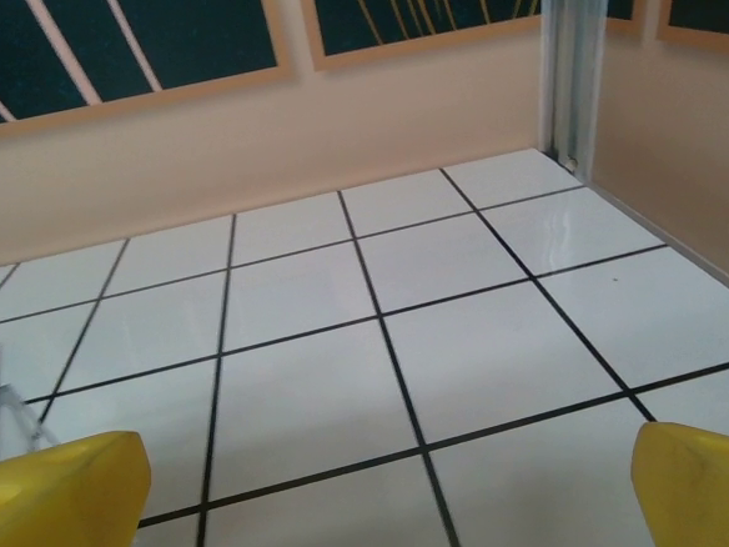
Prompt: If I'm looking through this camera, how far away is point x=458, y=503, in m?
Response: 0.198 m.

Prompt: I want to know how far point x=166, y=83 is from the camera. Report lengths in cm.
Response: 43.7 cm.

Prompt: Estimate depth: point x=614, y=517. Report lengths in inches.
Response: 7.2 in.

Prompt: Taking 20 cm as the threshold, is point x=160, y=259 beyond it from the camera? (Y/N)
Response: Y.

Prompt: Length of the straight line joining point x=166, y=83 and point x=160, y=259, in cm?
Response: 15.8 cm.

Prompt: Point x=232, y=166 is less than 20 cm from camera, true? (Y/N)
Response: N.

